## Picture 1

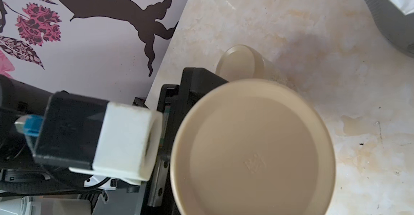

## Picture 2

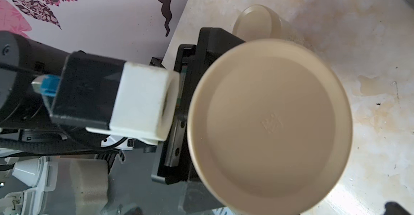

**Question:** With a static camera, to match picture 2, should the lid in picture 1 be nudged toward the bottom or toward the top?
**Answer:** Toward the top.

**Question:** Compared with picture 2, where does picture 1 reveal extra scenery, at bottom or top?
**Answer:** Top.

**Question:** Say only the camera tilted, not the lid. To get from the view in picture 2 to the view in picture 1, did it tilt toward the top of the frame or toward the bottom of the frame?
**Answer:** Toward the top of the frame.

